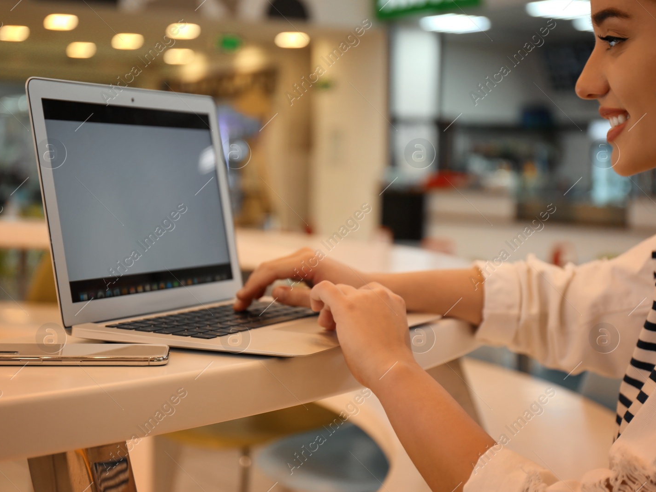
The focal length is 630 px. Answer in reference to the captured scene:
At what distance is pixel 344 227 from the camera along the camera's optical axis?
6.76 meters

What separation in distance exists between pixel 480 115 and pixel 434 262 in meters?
8.25

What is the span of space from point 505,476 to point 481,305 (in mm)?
383

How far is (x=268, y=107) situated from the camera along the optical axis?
28.9 feet

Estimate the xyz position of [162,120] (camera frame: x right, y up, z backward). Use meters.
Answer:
(-0.25, 0.19, -0.94)

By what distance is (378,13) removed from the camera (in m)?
6.44

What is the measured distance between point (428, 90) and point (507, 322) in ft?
21.4

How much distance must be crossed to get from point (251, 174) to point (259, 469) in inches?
290

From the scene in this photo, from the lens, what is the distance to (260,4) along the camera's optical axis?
18.9 feet

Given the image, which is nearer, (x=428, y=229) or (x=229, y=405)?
(x=229, y=405)

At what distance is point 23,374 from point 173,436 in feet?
3.03

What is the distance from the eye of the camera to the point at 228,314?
0.85 m

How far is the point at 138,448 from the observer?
4.28 feet

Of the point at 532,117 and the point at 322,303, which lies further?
the point at 532,117

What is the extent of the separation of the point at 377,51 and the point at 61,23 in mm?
3228

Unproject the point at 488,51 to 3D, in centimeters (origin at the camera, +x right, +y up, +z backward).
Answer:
(231, 280, -902)

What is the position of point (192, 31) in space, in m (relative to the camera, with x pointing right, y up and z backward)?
(-1.36, 2.17, -6.34)

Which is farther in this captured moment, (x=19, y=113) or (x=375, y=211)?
(x=19, y=113)

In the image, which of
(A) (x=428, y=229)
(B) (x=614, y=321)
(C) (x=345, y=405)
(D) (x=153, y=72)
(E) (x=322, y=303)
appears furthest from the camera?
(D) (x=153, y=72)

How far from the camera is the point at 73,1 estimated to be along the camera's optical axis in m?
5.15

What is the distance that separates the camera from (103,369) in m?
0.60

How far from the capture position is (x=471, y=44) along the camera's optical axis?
8891 mm

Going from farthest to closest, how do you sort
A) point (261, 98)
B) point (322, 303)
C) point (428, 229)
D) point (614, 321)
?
point (261, 98), point (428, 229), point (614, 321), point (322, 303)
